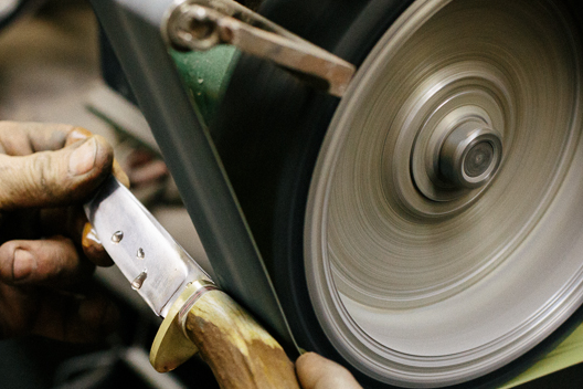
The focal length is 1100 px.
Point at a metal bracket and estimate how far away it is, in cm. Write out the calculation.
Location: (254, 39)
Edges: (172, 10), (351, 76)
Apparent span = √((351 − 172)² + (76 − 10)²) = 191 px
Physical span ≈ 8.4 cm
Distance from the camera = focal length × physical span ÷ apparent span = 1100 × 8.4 ÷ 191 = 48.4 cm
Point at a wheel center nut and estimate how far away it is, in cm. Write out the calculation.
Location: (469, 155)
Edges: (451, 186), (488, 126)
Apparent span = √((488 − 451)² + (186 − 126)²) = 70 px
Physical span ≈ 3.8 cm
Distance from the camera = focal length × physical span ÷ apparent span = 1100 × 3.8 ÷ 70 = 59.7 cm
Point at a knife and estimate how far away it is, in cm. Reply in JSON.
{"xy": [208, 332], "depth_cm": 55.2}
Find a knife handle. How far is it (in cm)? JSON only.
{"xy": [253, 381], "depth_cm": 53.4}
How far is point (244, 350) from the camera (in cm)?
53.8
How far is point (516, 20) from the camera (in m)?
0.603
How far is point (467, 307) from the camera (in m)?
0.643
